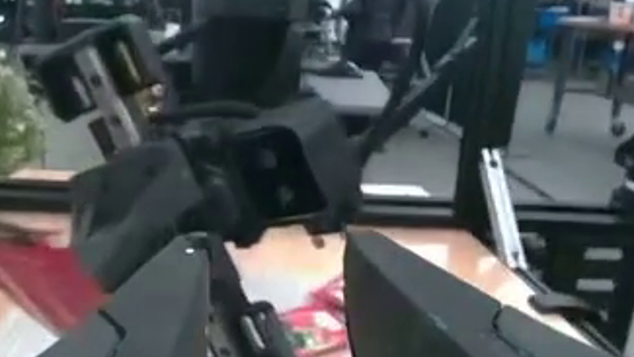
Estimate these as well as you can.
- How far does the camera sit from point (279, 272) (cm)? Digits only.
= 65.7
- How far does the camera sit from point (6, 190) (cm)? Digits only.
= 75.5
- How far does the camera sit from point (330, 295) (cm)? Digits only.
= 61.1
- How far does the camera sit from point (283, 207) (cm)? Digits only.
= 29.0
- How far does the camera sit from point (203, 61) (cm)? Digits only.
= 33.0
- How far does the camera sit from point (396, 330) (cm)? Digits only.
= 8.6
